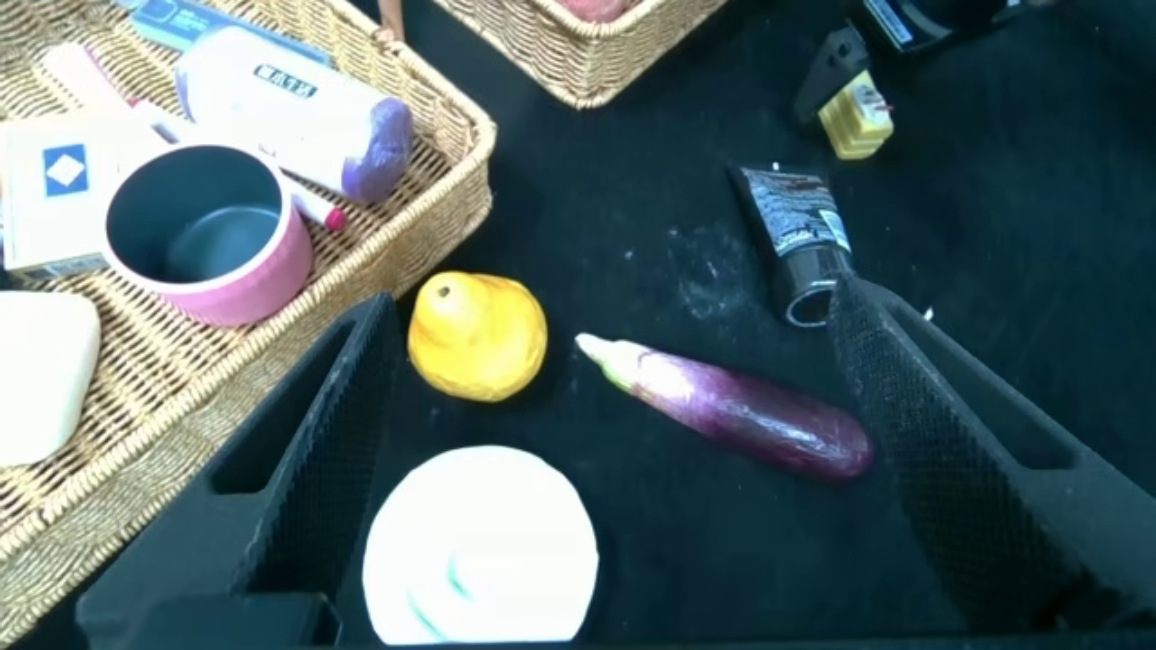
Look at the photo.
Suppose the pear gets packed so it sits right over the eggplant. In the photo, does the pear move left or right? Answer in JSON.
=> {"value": "right"}
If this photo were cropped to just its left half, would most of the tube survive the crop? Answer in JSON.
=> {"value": "no"}
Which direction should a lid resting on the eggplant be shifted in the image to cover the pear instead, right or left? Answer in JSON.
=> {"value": "left"}
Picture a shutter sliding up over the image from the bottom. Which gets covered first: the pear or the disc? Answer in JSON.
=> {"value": "the disc"}
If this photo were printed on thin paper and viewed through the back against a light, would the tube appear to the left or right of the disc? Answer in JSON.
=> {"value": "left"}
